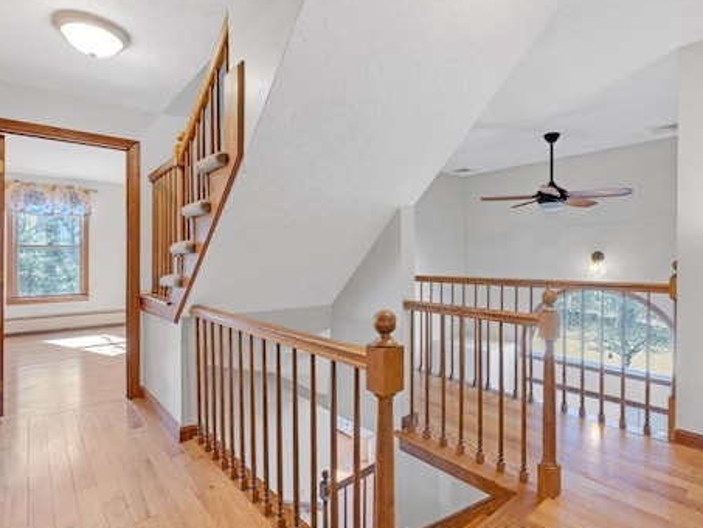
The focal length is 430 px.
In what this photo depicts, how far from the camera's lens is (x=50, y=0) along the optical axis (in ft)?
7.52

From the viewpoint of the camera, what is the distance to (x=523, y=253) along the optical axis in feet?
19.9

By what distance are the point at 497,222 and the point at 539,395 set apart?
118 inches

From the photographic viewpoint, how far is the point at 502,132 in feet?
14.6

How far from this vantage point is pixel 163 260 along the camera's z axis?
352cm

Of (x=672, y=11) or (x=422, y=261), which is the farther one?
(x=422, y=261)

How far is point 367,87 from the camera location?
199 cm

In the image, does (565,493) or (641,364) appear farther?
(641,364)

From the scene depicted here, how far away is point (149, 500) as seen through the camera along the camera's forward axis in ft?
7.02

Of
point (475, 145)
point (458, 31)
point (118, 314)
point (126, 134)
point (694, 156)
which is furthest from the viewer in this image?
point (118, 314)

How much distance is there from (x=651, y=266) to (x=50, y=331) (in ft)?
27.3

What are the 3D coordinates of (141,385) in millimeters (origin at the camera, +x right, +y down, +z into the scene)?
(-1693, 995, 3690)

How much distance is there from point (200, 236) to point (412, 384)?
173 centimetres

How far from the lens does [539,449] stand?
2.64m

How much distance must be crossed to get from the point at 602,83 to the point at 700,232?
136 cm

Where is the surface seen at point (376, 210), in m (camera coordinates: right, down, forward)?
(0.18, -0.36, 2.87)

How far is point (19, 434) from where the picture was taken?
118 inches

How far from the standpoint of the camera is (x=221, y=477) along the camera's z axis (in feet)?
7.77

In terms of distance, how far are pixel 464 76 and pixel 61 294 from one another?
7303 mm

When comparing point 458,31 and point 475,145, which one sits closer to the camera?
point 458,31

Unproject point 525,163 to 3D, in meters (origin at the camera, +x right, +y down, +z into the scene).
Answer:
(2.50, -1.43, 5.98)

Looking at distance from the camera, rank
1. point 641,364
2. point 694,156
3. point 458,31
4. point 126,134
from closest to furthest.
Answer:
point 458,31 → point 694,156 → point 126,134 → point 641,364

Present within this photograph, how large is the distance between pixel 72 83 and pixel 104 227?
4824 millimetres
